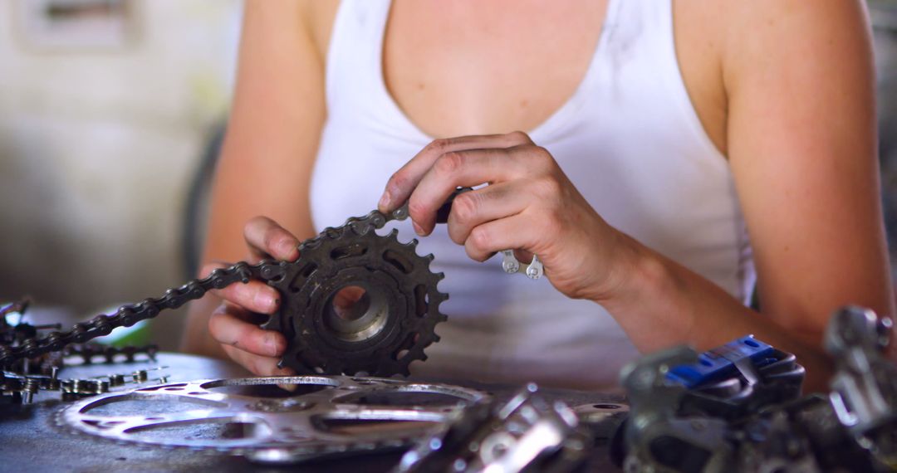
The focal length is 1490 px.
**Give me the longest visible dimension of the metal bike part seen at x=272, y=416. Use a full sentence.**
The true length of the metal bike part seen at x=272, y=416, not its pixel size, is 8.1 inches.

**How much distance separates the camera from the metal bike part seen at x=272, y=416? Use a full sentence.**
The distance from the camera to the metal bike part seen at x=272, y=416 is 27.3 inches.

